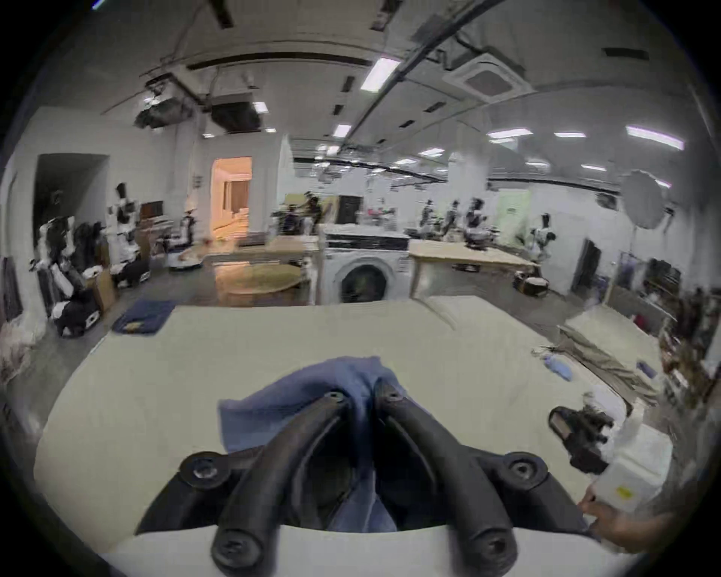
viewer distance to the point at column 220, row 355:
0.56 m
depth of the point at column 308, row 104:
5.89 m
depth excess of the point at column 482, row 127 over the point at column 421, row 255:
3.42 m
